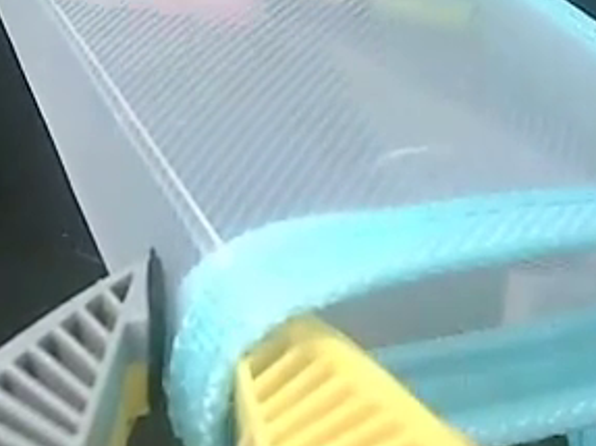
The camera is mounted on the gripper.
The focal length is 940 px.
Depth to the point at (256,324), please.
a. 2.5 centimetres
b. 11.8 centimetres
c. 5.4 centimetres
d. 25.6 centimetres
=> b
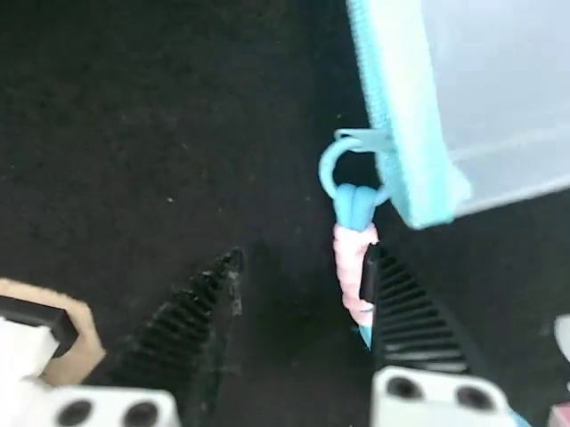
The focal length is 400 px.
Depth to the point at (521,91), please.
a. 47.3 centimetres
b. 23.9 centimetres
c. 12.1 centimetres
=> c
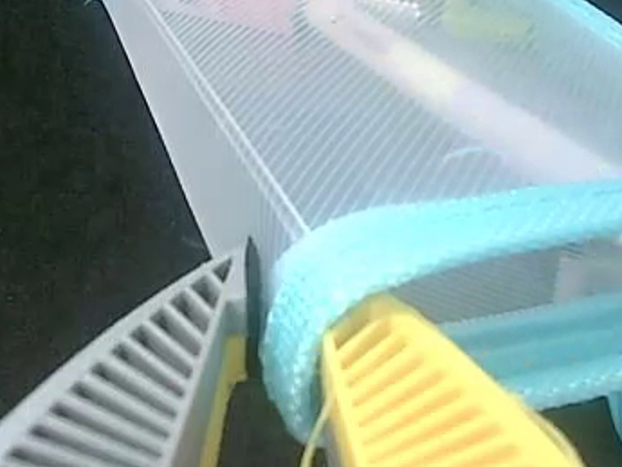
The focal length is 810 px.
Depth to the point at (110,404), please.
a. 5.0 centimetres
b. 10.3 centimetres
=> b
